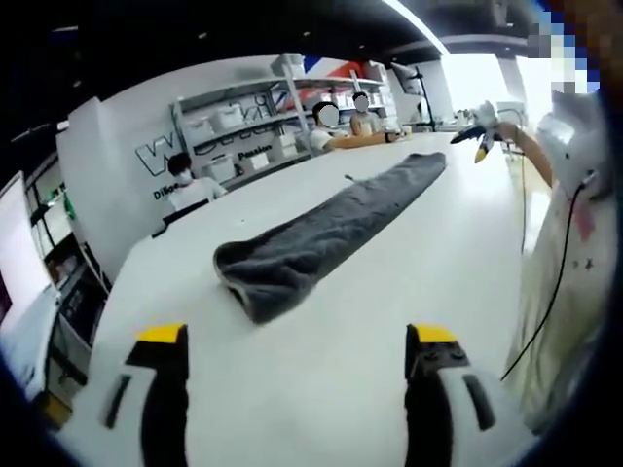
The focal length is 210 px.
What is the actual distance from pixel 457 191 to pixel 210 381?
0.54 meters

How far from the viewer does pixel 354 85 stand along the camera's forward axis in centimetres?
305.0

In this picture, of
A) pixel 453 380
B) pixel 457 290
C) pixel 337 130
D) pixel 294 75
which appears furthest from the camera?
pixel 294 75

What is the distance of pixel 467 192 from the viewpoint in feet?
1.11

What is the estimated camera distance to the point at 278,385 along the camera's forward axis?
143 mm

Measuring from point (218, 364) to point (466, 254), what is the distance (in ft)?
1.06

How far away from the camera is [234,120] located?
6.357 ft

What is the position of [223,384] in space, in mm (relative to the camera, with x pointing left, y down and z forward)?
(83, 149, 150)

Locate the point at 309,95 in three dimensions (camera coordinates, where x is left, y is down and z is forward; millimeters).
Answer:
(-32, -2346, 2892)

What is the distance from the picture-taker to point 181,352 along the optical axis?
70 millimetres

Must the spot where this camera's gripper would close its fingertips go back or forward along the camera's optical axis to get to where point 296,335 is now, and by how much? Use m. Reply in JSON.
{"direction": "forward", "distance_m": 0.069}

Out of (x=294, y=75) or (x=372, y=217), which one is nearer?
(x=372, y=217)

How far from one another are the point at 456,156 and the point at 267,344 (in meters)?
0.87

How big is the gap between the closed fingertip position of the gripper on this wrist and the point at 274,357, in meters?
0.09

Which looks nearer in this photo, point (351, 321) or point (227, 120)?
point (351, 321)

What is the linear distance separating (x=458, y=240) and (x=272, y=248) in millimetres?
284

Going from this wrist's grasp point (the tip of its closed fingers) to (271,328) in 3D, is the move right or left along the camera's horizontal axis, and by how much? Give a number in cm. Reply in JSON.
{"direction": "left", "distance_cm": 3.8}

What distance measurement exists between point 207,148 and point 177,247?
2.21m

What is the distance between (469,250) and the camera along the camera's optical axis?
0.673 ft

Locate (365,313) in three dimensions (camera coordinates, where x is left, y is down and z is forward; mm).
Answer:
(-59, 80, 191)

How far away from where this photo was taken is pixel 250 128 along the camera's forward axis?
2564 millimetres

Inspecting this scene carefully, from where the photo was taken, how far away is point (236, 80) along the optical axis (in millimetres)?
2232

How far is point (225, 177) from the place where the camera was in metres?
2.05

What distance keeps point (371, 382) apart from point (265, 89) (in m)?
3.22

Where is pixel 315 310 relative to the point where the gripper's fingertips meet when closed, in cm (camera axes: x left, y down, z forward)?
(-1.2, 3.4, 9.2)

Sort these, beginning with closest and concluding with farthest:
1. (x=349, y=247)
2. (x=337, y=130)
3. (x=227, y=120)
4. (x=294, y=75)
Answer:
(x=349, y=247)
(x=337, y=130)
(x=227, y=120)
(x=294, y=75)

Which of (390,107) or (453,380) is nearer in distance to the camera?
(453,380)
